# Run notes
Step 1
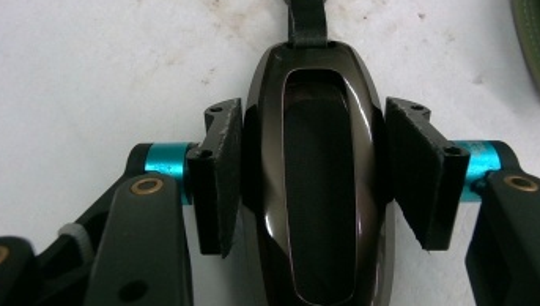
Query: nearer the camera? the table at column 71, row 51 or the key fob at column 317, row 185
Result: the key fob
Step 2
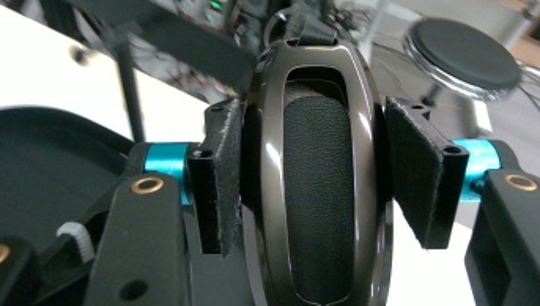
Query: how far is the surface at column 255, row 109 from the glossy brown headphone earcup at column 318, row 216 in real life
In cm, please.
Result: about 3.6 cm
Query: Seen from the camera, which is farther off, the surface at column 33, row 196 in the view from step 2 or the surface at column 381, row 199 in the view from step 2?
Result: the surface at column 33, row 196 in the view from step 2
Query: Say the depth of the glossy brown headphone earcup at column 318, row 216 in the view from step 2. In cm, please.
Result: about 9.6 cm
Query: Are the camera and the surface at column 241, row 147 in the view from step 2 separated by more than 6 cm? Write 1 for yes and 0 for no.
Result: 1
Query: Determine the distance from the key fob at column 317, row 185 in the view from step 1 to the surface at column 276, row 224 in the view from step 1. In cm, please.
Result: about 1.4 cm
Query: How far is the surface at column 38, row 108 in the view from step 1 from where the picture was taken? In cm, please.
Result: about 11.9 cm
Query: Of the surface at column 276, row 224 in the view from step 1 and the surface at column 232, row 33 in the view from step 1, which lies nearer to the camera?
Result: the surface at column 276, row 224 in the view from step 1
